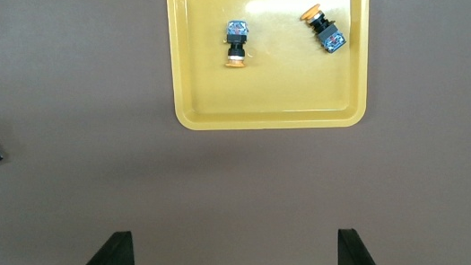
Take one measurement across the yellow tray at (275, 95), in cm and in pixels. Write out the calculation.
Physical size ≈ 33.3 cm
Edge pixels: (171, 52), (368, 46)
Size in the image = √((368 − 171)² + (52 − 46)²) = 197 px
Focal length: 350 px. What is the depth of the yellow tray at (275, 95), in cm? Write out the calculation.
Distance from the camera = focal length × physical size ÷ size in the image = 350 × 33.3 ÷ 197 = 59.2 cm
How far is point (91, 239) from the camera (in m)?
0.698
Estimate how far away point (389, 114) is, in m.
0.623
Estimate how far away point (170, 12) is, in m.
0.579
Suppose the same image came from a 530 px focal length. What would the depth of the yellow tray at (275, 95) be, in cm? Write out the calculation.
Distance from the camera = focal length × physical size ÷ size in the image = 530 × 33.3 ÷ 197 = 89.6 cm
